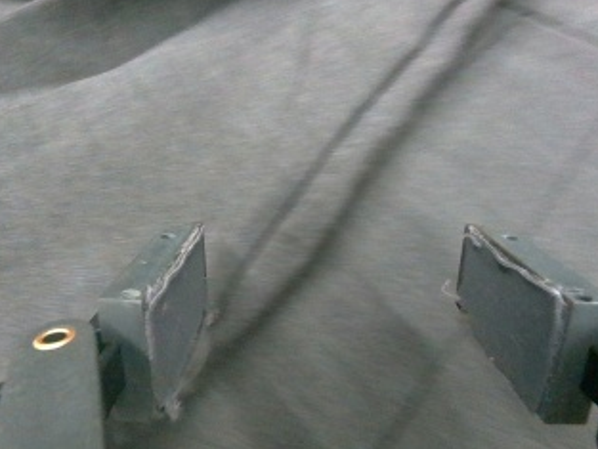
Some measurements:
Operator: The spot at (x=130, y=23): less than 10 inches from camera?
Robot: Yep.
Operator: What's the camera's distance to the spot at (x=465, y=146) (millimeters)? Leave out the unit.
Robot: 152
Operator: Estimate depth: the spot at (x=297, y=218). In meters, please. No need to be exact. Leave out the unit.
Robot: 0.14
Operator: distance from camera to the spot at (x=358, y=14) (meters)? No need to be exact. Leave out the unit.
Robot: 0.18
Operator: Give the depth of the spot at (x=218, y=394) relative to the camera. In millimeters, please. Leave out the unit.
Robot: 114
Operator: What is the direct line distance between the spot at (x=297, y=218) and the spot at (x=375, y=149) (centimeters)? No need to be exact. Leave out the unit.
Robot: 4
